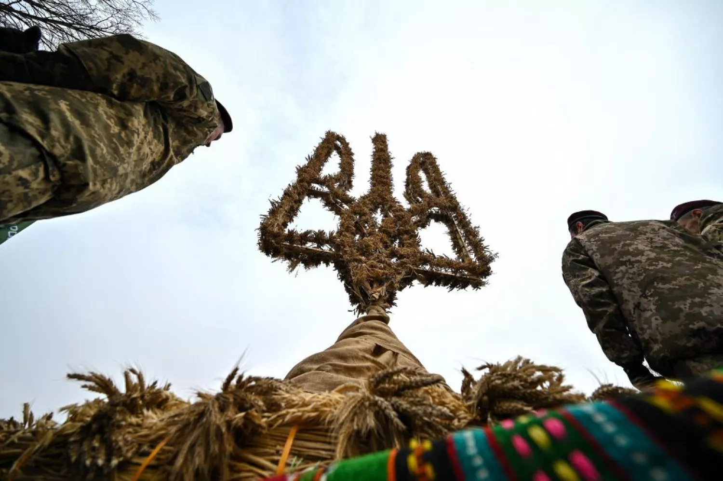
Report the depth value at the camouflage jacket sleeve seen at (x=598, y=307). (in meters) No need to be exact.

Around 1.7 meters

